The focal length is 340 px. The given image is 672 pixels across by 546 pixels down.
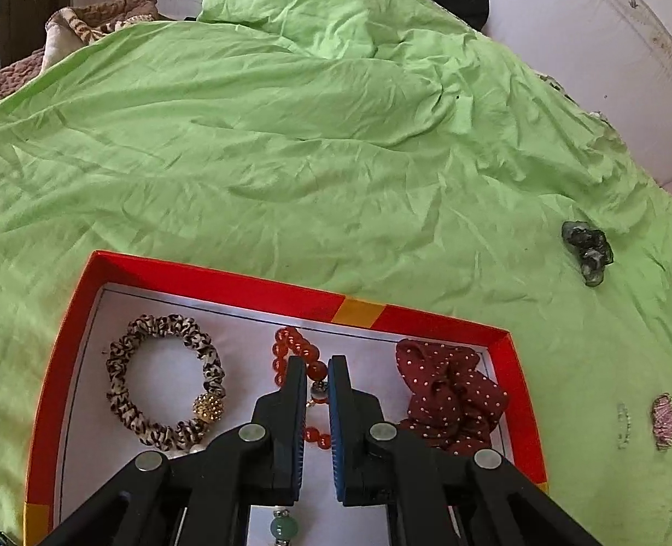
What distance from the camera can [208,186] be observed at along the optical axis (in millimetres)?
207

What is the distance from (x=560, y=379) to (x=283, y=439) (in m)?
0.29

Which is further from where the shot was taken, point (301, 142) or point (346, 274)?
point (301, 142)

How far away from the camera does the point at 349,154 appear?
0.31m

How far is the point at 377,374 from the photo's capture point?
0.18m

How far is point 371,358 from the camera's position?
0.608ft

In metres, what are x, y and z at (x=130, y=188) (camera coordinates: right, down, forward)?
(-0.129, -0.054, 0.179)

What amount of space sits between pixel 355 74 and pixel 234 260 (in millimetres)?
261

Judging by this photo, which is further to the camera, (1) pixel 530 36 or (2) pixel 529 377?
(1) pixel 530 36

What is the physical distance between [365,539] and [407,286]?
171mm

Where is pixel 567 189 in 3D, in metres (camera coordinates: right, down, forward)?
(0.370, -0.133, 0.430)

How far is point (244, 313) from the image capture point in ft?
0.55

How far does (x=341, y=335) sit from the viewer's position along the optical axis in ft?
0.61

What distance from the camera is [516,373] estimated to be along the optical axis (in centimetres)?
20.4

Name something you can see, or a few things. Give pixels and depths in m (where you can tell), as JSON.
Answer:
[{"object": "dark green hair clip", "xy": [589, 247], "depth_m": 0.378}, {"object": "red bead bracelet", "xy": [291, 346]}, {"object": "clear bead bracelet", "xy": [623, 425]}, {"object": "dark red dotted scrunchie", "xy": [449, 395], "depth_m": 0.158}, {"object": "leopard scrunchie", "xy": [165, 381], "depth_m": 0.131}, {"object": "red-rimmed tray", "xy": [233, 277], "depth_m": 0.152}]

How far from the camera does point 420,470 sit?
0.210 ft

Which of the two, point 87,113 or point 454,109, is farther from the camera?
point 454,109

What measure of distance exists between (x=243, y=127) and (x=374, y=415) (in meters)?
0.27
